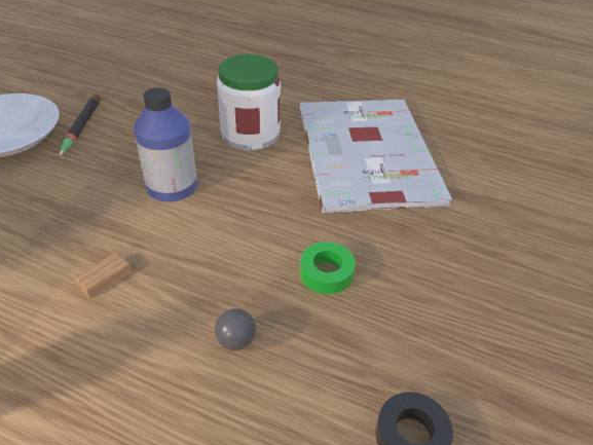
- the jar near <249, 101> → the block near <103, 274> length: 287mm
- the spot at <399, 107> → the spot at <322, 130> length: 140mm
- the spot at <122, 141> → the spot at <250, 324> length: 393mm
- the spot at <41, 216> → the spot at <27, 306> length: 139mm
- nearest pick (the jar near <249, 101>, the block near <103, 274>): The block
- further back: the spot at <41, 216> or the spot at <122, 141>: The spot at <122, 141>
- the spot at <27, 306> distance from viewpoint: 556mm
